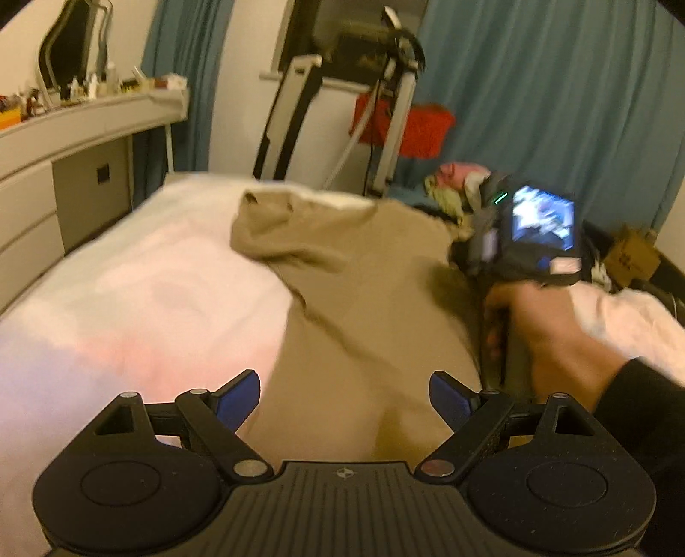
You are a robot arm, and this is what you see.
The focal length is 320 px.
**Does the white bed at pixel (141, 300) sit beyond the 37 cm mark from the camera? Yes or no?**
no

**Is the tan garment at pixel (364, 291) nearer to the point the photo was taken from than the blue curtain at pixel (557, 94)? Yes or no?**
yes

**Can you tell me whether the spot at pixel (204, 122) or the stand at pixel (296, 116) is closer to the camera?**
The stand at pixel (296, 116), it seems.

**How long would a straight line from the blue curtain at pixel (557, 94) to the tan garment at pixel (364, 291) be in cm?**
It's about 152.0 cm.

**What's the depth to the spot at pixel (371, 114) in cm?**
Estimated at 89.7 cm.

